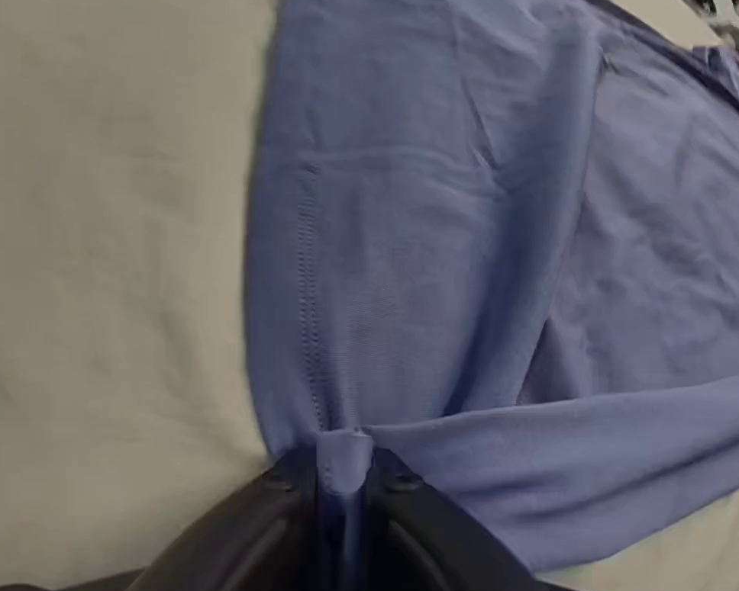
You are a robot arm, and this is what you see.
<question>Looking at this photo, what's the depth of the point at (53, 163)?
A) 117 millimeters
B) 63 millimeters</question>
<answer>A</answer>
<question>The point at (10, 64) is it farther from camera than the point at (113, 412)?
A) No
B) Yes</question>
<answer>B</answer>
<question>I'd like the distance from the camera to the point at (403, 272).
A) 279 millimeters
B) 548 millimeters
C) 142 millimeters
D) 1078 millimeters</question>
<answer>C</answer>
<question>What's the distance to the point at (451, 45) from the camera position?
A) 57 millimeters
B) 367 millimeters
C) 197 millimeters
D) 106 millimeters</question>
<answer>C</answer>
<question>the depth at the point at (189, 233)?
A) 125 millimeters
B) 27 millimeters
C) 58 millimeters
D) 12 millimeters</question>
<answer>A</answer>
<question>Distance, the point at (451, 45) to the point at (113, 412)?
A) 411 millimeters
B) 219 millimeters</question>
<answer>B</answer>
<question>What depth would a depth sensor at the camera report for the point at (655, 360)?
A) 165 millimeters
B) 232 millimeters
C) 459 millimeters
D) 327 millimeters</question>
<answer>A</answer>
